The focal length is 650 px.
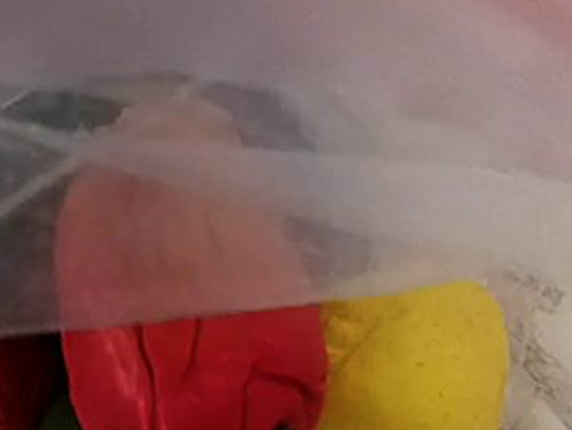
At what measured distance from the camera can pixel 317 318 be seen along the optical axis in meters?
0.104

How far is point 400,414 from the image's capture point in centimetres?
13.1

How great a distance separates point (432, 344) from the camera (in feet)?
0.453

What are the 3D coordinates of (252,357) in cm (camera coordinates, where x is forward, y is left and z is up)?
(9.2, 0.5, -2.1)

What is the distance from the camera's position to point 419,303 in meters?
0.144

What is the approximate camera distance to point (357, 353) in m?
0.133

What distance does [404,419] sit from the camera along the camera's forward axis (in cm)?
13.1

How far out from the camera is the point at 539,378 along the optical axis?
201 mm

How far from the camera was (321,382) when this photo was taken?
9.8 cm

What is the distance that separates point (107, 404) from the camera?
94 mm
